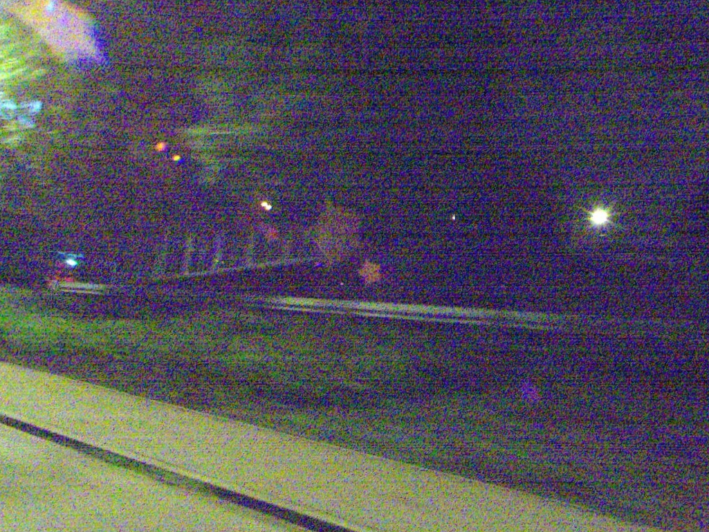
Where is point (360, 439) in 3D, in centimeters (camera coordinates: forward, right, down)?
(857, 8, 213)

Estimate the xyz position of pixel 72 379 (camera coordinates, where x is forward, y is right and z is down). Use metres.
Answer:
(12.06, -4.79, 1.90)

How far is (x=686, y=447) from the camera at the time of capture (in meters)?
7.27

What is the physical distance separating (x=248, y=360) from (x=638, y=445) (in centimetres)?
606

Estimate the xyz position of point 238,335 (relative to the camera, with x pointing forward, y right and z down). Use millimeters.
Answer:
(13917, -2293, 1353)

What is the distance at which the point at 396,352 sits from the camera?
1103 centimetres

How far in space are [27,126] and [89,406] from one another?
9673mm

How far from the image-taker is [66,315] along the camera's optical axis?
1622 centimetres

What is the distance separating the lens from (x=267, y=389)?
415 inches

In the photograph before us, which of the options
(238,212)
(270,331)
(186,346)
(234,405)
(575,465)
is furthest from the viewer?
(238,212)

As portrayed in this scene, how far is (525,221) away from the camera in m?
24.2

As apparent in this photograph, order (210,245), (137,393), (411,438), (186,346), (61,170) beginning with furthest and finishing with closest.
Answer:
(210,245) → (61,170) → (186,346) → (137,393) → (411,438)

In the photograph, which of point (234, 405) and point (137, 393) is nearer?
point (234, 405)

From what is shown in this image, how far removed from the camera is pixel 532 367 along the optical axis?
10.6 metres

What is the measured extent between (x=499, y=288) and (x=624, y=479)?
48.6 feet

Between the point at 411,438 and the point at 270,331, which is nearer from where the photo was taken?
the point at 411,438

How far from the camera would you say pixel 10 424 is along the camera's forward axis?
817cm

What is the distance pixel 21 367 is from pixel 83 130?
6980 millimetres

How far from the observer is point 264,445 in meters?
8.13

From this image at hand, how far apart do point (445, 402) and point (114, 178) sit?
36.0 feet

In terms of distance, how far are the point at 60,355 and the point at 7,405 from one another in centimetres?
521

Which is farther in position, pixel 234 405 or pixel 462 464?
pixel 234 405

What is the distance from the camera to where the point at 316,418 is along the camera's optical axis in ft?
31.5
